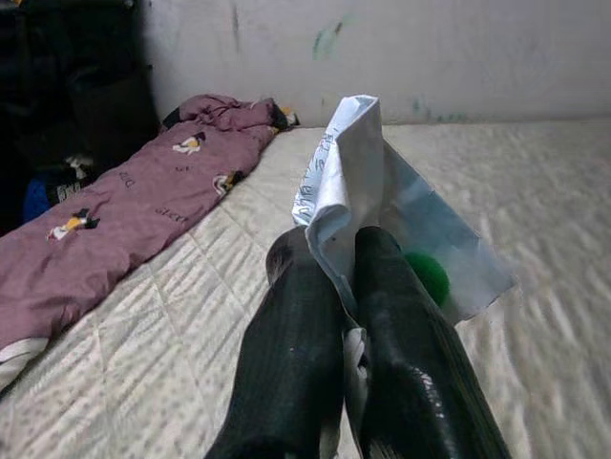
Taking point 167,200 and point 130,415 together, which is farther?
point 167,200

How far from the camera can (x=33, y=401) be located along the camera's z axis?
1.538 ft

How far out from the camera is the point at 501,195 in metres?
0.760

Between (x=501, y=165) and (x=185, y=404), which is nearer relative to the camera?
(x=185, y=404)

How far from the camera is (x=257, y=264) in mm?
660

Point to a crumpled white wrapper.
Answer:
(355, 183)

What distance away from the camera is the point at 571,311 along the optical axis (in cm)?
48.3

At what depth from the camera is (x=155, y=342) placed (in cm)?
52.6

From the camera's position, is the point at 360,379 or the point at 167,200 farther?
the point at 167,200

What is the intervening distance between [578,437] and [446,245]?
36.9cm

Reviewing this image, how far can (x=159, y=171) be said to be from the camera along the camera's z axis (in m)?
1.042

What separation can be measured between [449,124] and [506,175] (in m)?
0.406

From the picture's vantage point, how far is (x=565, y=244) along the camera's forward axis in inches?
23.78

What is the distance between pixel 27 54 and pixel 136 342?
100.3 cm

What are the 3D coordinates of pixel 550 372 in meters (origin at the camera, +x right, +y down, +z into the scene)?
(0.262, 0.156, 0.413)

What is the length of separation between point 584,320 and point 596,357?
5.7 cm

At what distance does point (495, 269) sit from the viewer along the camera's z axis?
0.363 feet

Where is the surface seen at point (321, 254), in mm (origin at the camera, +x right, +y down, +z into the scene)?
(3, 5, 66)
